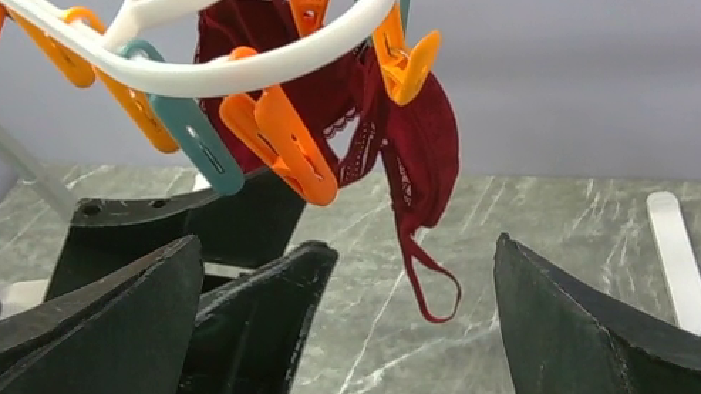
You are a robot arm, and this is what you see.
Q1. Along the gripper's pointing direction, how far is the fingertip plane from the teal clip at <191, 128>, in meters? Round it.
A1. 0.08 meters

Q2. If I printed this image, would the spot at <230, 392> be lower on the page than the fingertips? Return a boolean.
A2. true

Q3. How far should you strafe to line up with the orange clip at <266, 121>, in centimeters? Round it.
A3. 3 centimeters to the left

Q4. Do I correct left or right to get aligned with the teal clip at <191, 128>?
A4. left

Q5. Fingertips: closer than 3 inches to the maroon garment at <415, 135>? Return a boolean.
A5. false

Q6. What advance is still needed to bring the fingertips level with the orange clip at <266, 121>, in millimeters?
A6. 66 millimeters

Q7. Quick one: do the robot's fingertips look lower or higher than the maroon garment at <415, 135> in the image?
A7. lower

